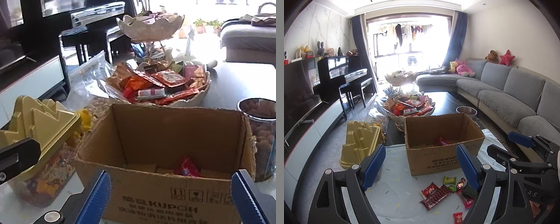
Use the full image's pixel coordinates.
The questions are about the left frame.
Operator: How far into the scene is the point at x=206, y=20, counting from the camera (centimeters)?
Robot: 363.1
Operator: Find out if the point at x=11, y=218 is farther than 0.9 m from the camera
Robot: no
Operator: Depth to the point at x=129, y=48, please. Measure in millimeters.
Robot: 2664
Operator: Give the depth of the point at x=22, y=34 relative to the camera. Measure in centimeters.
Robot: 171.8
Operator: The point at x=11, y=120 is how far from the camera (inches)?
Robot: 15.1
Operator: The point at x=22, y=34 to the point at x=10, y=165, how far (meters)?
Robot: 2.014
